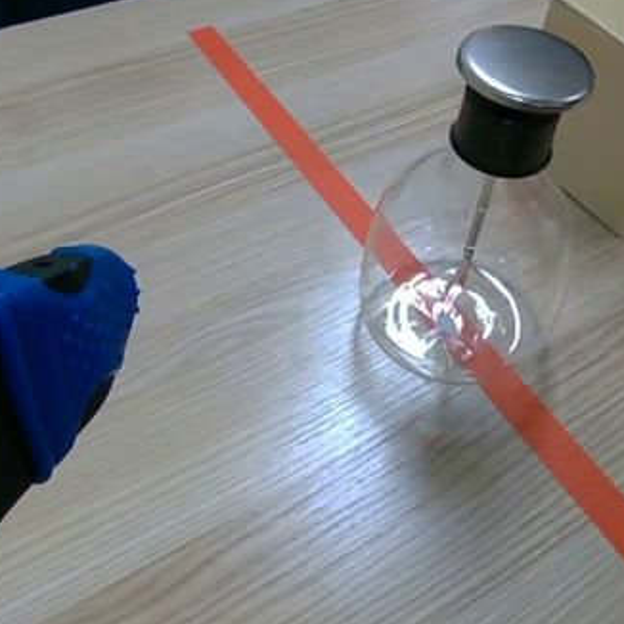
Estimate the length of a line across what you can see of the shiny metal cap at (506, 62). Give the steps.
Physical size: about 4.8 cm
Opposite edges: (459, 47), (590, 90)
Apparent size = sqrt((590 - 459)^2 + (90 - 47)^2) = 138 px
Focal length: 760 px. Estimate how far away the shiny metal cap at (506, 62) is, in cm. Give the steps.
Depth = focal length * physical size / apparent size = 760 * 4.8 / 138 = 26.4 cm
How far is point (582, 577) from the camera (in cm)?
29.9
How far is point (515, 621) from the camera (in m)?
0.286
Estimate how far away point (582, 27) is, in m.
0.387
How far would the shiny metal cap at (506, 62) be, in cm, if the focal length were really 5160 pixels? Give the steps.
Depth = focal length * physical size / apparent size = 5160 * 4.8 / 138 = 179.5 cm
